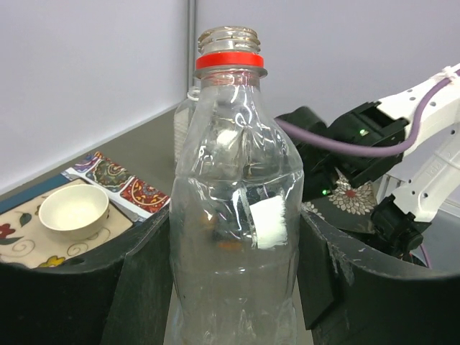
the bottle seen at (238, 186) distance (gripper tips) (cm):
5
